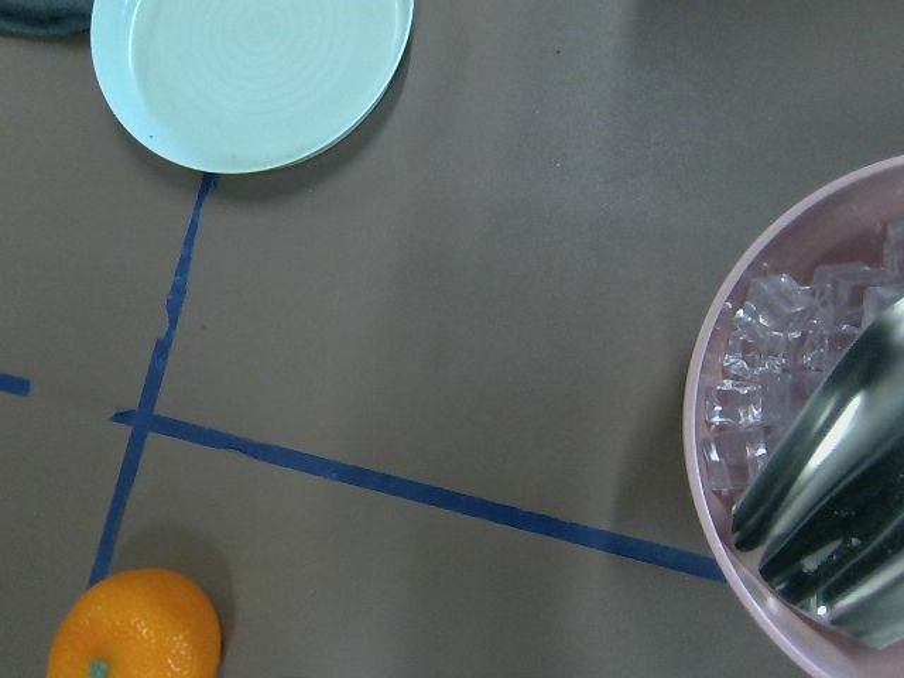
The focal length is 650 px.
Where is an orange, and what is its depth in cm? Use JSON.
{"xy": [146, 622], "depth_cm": 29.5}
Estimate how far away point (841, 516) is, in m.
0.241
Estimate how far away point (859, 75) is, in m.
0.327
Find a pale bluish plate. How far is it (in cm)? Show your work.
Location: (228, 85)
Endpoints: (100, 86), (386, 86)
Size in pixels = 386 - 100 = 286 px
Actual size: about 16.4 cm
Distance = focal length * actual size / size in pixels = 650 * 16.4 / 286 = 37.3 cm
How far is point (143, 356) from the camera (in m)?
0.362
